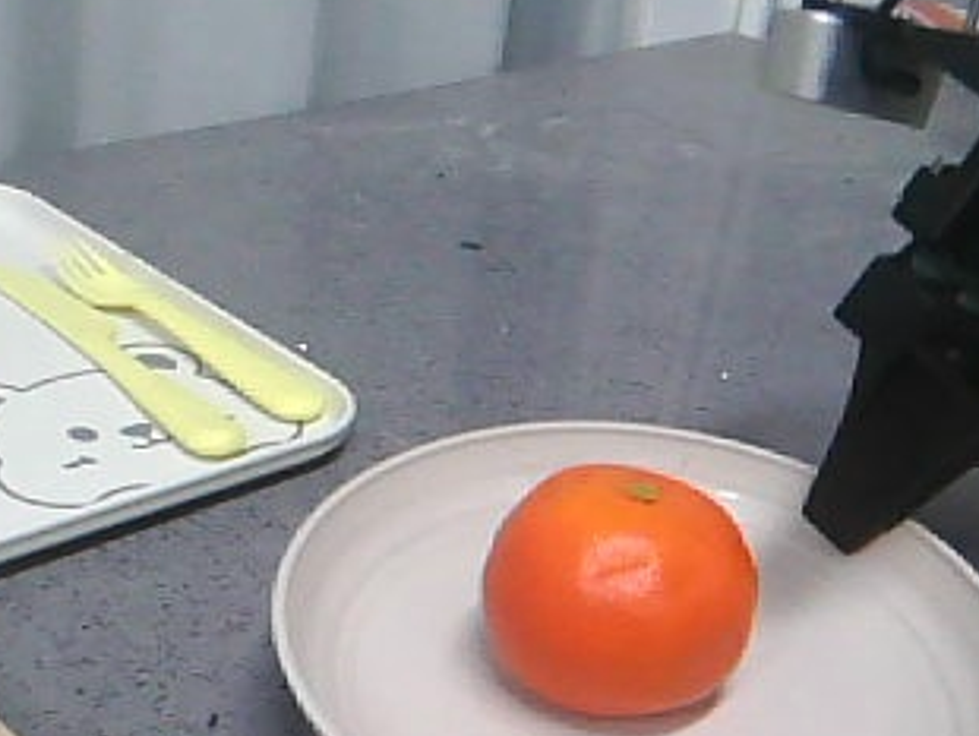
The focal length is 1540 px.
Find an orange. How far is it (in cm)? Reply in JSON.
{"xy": [620, 573], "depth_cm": 39.4}
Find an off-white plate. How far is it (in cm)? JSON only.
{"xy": [873, 724], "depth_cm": 42.6}
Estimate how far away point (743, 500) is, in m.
0.498
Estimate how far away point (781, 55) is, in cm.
43.5
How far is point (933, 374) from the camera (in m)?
0.428
